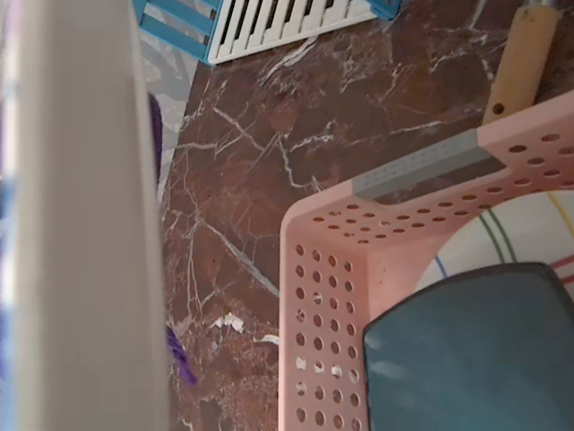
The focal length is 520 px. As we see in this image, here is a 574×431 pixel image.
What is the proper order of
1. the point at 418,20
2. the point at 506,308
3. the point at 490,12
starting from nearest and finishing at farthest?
the point at 506,308 < the point at 490,12 < the point at 418,20

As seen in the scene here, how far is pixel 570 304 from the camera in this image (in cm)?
25.9

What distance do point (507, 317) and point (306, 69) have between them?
13.44 inches

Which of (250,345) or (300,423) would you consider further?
(250,345)

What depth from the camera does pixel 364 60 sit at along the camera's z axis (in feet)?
1.659

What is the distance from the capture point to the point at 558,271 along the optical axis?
29.6cm

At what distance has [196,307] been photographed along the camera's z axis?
59.9 cm

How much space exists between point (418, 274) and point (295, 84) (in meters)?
0.244

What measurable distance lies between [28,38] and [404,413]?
35.4cm

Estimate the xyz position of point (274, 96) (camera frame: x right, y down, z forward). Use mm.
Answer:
(-19, -124, 591)

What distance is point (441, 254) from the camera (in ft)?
1.205

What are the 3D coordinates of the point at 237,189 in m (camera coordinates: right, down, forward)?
(-0.061, -0.028, 0.598)

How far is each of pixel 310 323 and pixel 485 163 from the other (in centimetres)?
14.7

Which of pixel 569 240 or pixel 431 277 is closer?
pixel 569 240

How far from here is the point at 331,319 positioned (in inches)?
15.93

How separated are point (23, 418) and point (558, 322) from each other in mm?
254

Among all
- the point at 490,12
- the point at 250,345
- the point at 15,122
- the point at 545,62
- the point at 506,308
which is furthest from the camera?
the point at 250,345

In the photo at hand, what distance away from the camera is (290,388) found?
1.204 ft

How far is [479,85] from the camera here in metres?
0.419

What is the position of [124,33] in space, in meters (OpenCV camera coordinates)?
(-0.025, -0.026, 0.074)

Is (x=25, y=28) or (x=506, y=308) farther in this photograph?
(x=506, y=308)

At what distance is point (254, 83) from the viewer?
2.049 feet

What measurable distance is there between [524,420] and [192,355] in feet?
1.210
